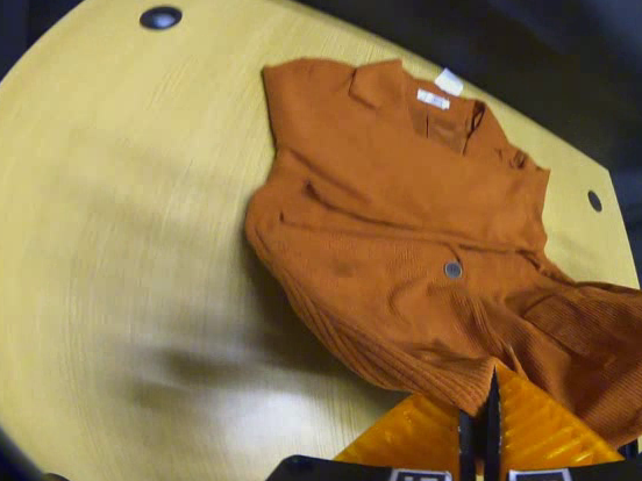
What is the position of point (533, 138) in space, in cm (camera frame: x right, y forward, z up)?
(35.3, 53.8, 20.3)

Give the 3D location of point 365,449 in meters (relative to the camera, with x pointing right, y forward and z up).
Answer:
(0.006, 0.091, -0.066)

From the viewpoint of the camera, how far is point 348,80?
1.342 ft

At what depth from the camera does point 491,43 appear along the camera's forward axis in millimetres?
400

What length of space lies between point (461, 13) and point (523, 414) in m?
0.48

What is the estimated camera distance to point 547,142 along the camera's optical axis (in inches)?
21.87

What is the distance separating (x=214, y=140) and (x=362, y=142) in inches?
6.30

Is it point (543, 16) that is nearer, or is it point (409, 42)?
point (543, 16)

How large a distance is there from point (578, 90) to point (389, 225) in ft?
1.34

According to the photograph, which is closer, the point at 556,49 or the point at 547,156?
the point at 556,49

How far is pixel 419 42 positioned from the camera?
44.3cm

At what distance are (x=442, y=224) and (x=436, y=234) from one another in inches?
0.66

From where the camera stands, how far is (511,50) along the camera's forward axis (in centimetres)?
40.0

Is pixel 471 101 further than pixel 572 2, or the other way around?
pixel 471 101

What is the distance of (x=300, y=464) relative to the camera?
0.08m

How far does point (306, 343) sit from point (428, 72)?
1.447 feet

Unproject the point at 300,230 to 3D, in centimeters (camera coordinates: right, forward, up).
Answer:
(-1.9, 33.5, 1.0)

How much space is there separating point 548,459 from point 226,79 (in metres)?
0.42

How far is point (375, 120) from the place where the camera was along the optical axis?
1.346 ft

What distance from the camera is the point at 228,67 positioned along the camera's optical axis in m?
0.37

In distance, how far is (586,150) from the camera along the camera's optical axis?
587 mm
